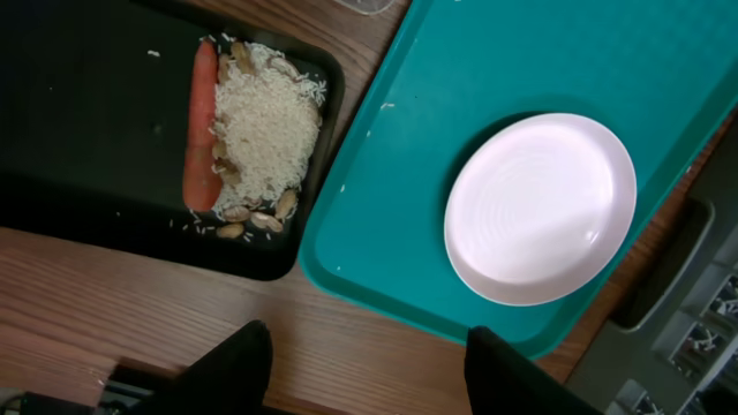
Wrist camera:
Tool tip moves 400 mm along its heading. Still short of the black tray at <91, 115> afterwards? no
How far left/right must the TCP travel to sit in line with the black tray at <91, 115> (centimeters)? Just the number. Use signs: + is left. +21.4
